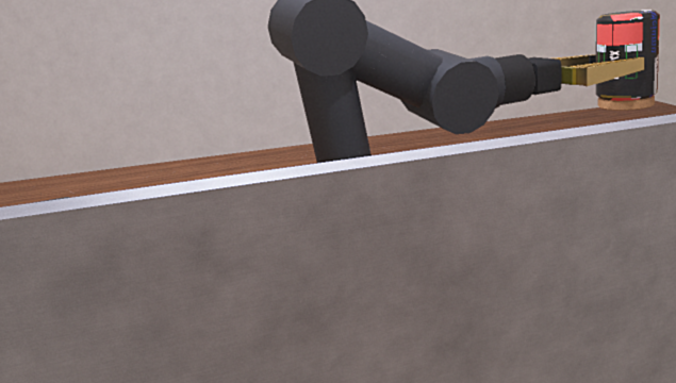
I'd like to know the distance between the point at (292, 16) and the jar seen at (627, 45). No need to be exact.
Straight line: 20 inches.

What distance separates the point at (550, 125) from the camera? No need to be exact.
That's 79 inches.

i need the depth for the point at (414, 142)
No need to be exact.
The depth is 72 inches.

